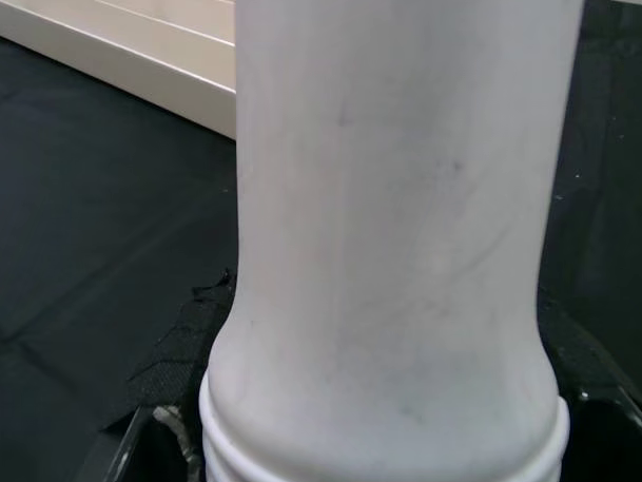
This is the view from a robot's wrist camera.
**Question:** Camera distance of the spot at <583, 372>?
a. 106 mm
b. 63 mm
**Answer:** b.

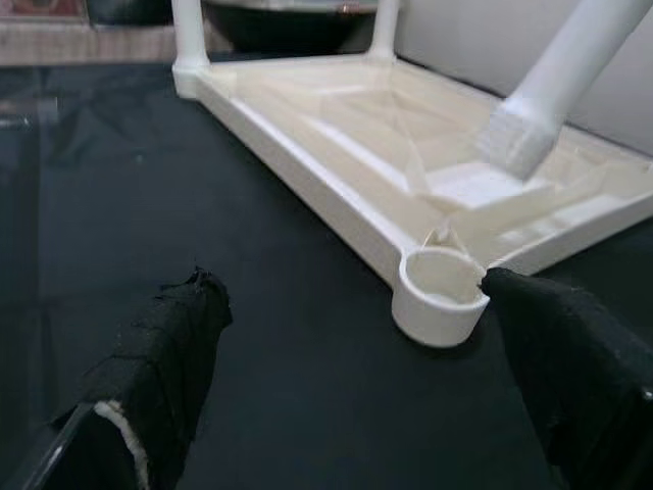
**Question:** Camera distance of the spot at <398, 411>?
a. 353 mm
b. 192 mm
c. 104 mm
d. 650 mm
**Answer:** b.

